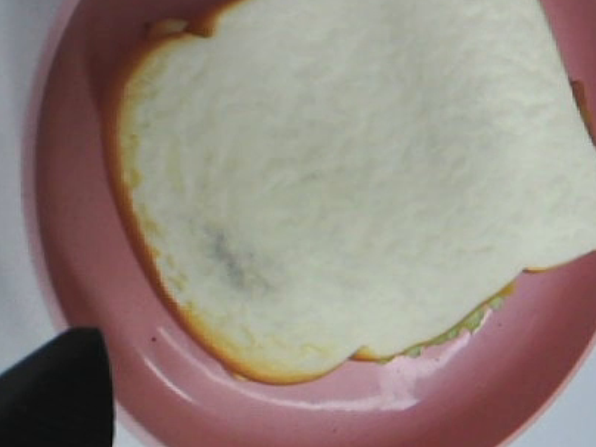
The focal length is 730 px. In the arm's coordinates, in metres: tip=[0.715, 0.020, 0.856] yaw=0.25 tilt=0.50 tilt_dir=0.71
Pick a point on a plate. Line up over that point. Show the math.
Plate: pixel (373, 431)
Spot straight below the gripper: (235, 267)
Error right in the picture ≈ 0.059 m
Error up in the picture ≈ -0.073 m
Picture right, in the arm's axes = (cos(yaw), sin(yaw)) = (cos(0.25), sin(0.25)) = (0.969, 0.247)
Picture up, in the arm's axes = (-sin(yaw), cos(yaw)) = (-0.247, 0.969)
Move = error right * picture right + error up * picture up = 0.059 * (0.969, 0.247) + (-0.073) * (-0.247, 0.969) = (0.075, -0.056) m
New position = tip + move = (0.715, 0.020) + (0.075, -0.056) = (0.790, -0.036) m
Length of the move = sqrt(0.075^2 + (-0.056)^2) = 0.094 m
Lined up to begin with (within 0.02 m)? 0.094 >= 0.02, so no
